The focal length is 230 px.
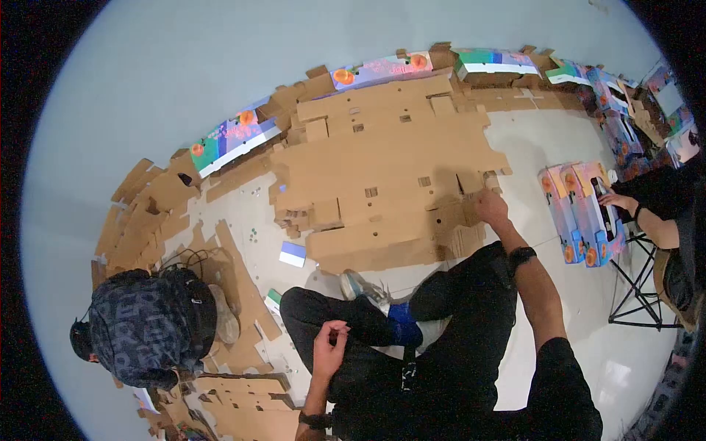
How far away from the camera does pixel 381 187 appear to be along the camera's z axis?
721 millimetres

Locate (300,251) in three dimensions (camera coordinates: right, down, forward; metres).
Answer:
(-0.252, 0.068, 0.855)

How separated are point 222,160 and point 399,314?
95.3cm

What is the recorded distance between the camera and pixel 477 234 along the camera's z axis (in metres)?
0.745

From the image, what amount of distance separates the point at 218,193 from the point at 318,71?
776 mm

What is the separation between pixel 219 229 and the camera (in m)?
0.944

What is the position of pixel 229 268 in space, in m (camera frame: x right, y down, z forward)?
(-0.623, 0.162, 0.891)

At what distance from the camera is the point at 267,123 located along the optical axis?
804 millimetres

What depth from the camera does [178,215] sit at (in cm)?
101.2

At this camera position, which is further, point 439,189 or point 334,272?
point 334,272

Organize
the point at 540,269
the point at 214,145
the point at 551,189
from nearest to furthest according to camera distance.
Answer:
the point at 540,269 → the point at 551,189 → the point at 214,145

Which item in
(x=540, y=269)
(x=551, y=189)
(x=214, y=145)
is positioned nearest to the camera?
(x=540, y=269)

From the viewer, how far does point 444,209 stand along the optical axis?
0.677 meters

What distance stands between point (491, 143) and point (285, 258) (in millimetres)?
1019

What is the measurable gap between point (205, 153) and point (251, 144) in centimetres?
24.7

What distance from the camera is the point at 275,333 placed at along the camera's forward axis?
81.4 centimetres

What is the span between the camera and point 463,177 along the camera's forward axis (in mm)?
692

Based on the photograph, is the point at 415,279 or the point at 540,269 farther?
the point at 415,279

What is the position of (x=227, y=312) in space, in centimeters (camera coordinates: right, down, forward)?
(-59.8, 34.5, 80.7)

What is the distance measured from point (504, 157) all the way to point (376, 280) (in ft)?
2.254

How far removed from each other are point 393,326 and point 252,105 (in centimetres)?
98.5

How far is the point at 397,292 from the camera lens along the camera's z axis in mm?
782

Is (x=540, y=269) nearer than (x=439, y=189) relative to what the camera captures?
Yes
